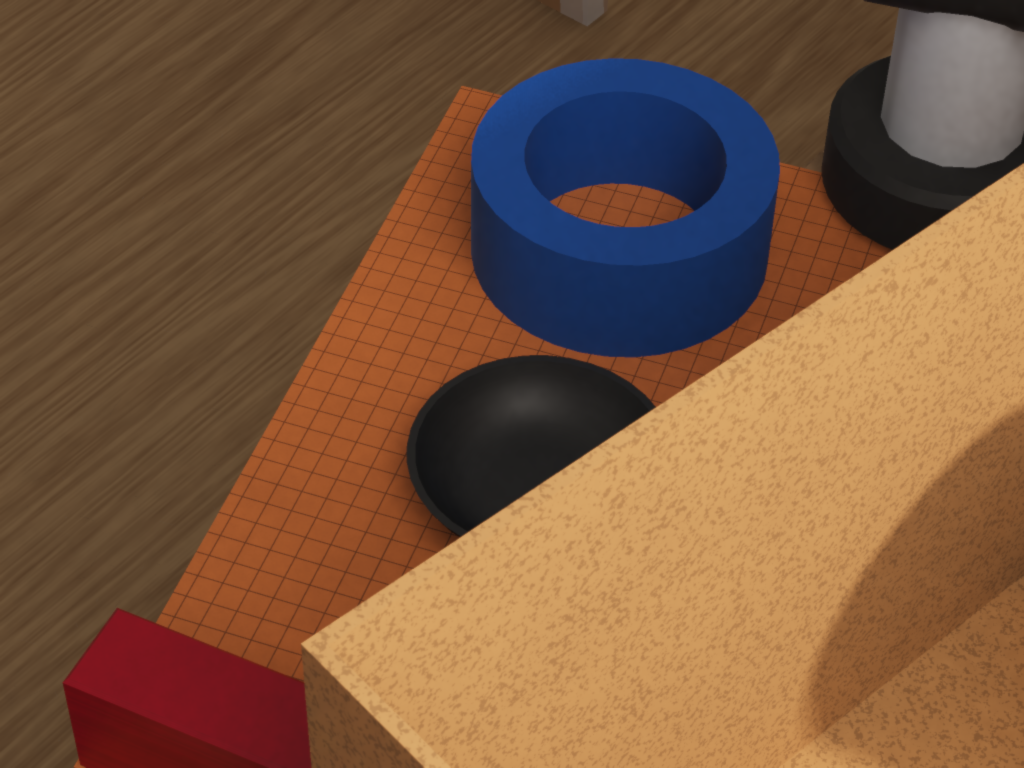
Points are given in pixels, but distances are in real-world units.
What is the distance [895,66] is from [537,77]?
5.39 inches

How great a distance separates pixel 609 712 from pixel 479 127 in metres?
0.317

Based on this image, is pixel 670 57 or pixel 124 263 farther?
pixel 670 57

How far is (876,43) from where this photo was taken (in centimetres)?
233.3

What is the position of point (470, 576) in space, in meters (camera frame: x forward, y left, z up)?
(0.543, 0.010, -0.044)

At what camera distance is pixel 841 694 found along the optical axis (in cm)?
75.5

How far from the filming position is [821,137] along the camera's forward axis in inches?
88.06

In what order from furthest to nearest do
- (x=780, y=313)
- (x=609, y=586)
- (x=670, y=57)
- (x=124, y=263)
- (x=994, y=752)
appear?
(x=670, y=57), (x=124, y=263), (x=780, y=313), (x=994, y=752), (x=609, y=586)

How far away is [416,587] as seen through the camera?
0.529m

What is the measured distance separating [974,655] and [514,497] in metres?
0.167

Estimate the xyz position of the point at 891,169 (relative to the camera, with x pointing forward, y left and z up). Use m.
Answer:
(0.900, -0.145, 0.082)

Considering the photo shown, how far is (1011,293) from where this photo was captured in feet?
2.172

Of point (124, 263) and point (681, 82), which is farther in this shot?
point (124, 263)

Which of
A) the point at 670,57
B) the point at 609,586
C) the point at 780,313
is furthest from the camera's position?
the point at 670,57

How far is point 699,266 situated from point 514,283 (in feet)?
0.232

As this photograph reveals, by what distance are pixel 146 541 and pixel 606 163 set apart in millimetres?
1034

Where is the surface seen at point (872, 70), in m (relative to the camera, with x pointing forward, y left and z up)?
(0.940, -0.144, 0.125)

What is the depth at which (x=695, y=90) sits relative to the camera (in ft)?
2.986

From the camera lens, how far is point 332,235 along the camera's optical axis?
2.136m

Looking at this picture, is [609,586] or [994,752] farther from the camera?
[994,752]

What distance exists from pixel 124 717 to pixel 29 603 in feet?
3.815

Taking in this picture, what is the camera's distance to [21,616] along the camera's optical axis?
184.0 cm

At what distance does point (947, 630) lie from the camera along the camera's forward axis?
78.9 cm
